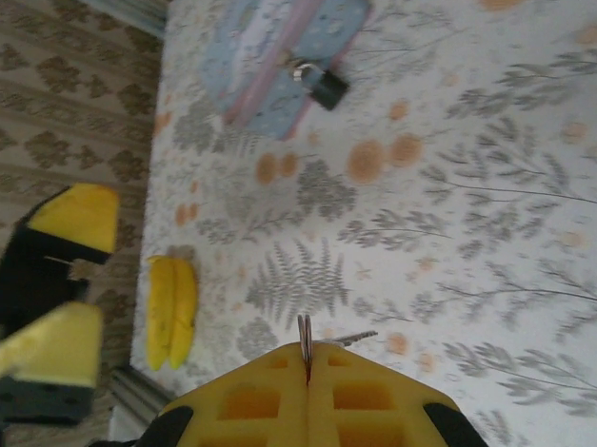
> How far does the camera sit from the padlock seen at column 325, row 87?
(A) 36 cm
(B) 22 cm
(C) 59 cm
A
> Give me the difference in range between the spot at pixel column 231, row 240 and the spot at pixel column 379, row 93, the first being farther.
(A) 68 cm
(B) 15 cm
(C) 32 cm
(D) 146 cm
B
> Between the pale blue tin seen at column 281, row 50 and the key seen at column 306, row 334, which is nearer the lens?
(A) the key
(B) the pale blue tin
A
> Estimate how far from the lens the spot at pixel column 538, row 44 is.
(A) 38 cm
(B) 10 cm
(C) 25 cm
(D) 16 cm
C
> I want to know how far the spot at pixel column 583, row 198 is from the camera.
(A) 42 cm
(B) 12 cm
(C) 22 cm
(D) 6 cm
C
> What is the depth value of the spot at pixel column 286, row 351?
(A) 8 cm
(B) 2 cm
(C) 1 cm
(D) 4 cm
A
> For the spot at pixel column 533, row 76 and the spot at pixel column 336, row 321, whose distance to the camera is larger?
(A) the spot at pixel column 533, row 76
(B) the spot at pixel column 336, row 321
B
